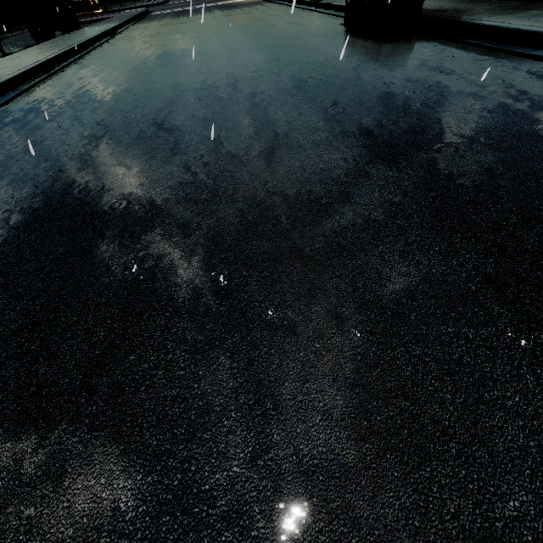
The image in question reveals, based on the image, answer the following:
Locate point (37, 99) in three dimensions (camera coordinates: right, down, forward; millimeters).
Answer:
(-5623, -4133, 6531)

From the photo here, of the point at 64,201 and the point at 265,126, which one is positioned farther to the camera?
the point at 265,126

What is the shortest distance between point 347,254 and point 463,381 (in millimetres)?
1030

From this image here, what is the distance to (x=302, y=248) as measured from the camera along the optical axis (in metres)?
2.13

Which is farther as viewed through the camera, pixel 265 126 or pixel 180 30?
pixel 180 30

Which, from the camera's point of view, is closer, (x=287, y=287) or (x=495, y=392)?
(x=495, y=392)

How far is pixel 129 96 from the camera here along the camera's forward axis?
587 cm

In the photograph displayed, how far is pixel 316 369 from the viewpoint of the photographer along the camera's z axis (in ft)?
4.84

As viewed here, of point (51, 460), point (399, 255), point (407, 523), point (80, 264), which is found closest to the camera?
point (407, 523)

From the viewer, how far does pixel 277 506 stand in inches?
43.8

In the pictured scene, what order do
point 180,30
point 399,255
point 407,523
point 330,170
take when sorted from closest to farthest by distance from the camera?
point 407,523 < point 399,255 < point 330,170 < point 180,30

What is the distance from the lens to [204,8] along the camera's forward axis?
23.9 m

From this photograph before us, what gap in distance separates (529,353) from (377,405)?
0.87 metres

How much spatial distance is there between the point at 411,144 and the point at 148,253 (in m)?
3.06

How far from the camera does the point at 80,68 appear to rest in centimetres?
902

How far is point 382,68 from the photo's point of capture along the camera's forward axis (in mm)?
5371

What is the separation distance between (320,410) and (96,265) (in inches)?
80.6

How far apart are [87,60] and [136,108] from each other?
789cm

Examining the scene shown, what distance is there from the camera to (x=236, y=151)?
345 cm

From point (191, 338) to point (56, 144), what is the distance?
4576 millimetres

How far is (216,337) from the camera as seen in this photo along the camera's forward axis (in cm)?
167

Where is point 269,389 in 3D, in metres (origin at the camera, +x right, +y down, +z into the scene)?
(-0.01, 0.62, 1.43)

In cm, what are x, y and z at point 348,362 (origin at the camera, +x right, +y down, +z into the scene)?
(42, 50, 148)
